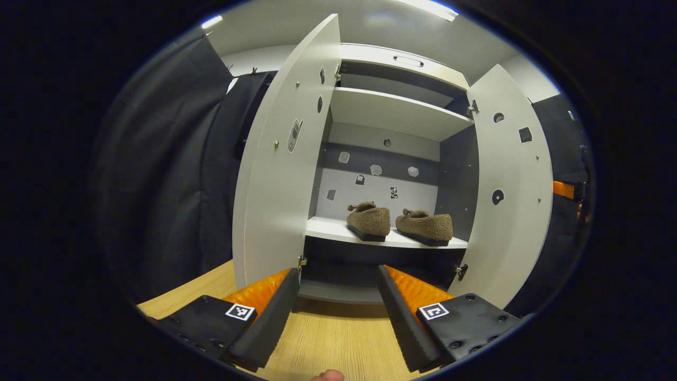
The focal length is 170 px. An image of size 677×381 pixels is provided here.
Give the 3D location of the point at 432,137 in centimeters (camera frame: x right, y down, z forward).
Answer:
(41.9, -28.4, 62.2)

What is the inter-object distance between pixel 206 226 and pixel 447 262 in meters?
1.124

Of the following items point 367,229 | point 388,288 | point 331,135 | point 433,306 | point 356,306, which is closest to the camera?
point 433,306

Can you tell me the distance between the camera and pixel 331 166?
678 millimetres

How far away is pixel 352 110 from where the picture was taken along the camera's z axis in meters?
0.554

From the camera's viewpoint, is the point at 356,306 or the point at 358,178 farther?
the point at 358,178

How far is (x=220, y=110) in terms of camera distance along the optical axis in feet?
2.255

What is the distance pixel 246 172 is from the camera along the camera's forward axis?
127 millimetres

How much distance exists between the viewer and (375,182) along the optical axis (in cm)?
67.5

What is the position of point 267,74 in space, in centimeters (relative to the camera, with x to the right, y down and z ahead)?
(-45.1, -87.3, 75.3)

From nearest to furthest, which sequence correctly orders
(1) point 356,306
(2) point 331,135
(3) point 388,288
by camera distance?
(3) point 388,288 → (1) point 356,306 → (2) point 331,135

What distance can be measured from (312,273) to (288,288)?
1.674ft

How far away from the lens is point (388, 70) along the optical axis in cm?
42.0

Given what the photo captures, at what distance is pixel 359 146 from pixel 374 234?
1.483 ft

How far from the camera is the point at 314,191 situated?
0.572m

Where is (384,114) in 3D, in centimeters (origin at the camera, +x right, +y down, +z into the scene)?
(17.1, -33.0, 53.4)

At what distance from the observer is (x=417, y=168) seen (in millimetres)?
666

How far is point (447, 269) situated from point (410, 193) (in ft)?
1.264

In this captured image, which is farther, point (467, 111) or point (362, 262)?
point (362, 262)

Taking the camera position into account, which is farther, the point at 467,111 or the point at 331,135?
the point at 331,135

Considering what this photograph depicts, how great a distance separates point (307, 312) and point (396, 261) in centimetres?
44.7

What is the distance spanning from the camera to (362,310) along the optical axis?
0.442 meters

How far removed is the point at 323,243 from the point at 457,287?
54.1cm
